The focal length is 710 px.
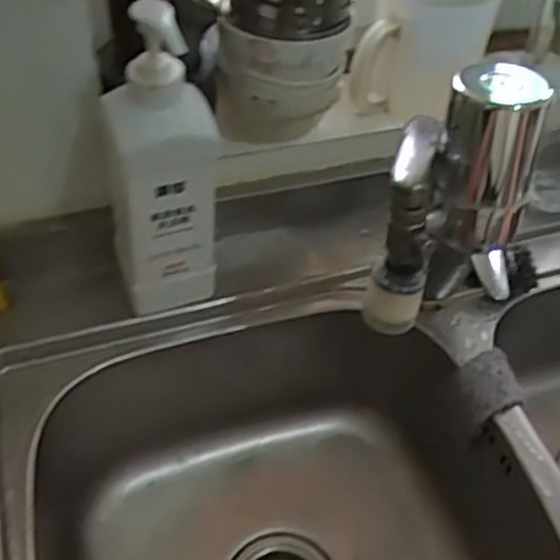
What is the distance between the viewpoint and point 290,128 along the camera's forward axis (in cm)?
70.3

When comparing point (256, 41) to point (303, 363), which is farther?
point (303, 363)

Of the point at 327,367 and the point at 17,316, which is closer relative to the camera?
the point at 17,316

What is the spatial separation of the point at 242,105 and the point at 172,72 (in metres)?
0.165

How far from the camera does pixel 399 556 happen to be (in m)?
0.714

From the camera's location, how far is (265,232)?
0.759 meters

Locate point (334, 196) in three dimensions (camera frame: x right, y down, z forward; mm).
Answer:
(59, -90, 755)

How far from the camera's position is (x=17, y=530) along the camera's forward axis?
548 millimetres

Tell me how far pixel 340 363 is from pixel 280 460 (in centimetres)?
12.5

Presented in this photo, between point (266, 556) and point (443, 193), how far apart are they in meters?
0.451

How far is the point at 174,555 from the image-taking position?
0.731 m

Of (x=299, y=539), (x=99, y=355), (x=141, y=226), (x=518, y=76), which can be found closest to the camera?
(x=518, y=76)

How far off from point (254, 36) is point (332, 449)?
448 millimetres

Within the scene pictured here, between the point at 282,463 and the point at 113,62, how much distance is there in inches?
17.80

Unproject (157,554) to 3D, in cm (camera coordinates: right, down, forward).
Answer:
(-12.1, 27.2, 72.6)

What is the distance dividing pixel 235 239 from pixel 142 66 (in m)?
0.267

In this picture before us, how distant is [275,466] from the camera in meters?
0.784

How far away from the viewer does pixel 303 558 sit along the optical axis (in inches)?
29.29

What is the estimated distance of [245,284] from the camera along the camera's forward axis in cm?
78.9

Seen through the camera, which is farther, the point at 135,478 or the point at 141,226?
the point at 135,478

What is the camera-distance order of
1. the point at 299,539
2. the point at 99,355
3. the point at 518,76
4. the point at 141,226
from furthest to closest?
1. the point at 299,539
2. the point at 99,355
3. the point at 141,226
4. the point at 518,76

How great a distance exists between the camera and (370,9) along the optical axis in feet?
2.775

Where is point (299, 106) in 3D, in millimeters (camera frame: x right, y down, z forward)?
(19, -168, 674)
